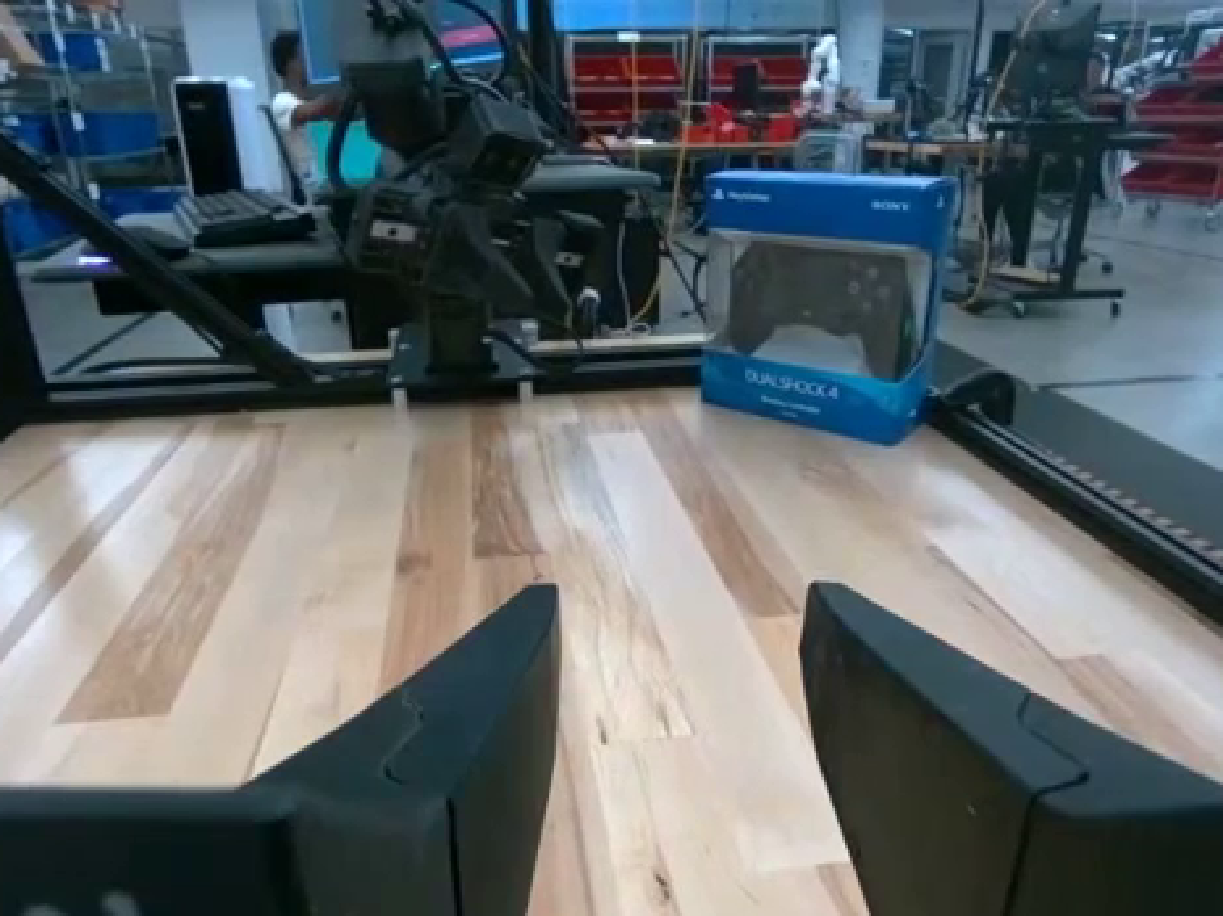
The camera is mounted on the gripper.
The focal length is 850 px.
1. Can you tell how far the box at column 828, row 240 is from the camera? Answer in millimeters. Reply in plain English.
The box at column 828, row 240 is at a depth of 623 mm.
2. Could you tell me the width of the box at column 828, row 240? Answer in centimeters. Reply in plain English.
The width across the box at column 828, row 240 works out to 18 cm.
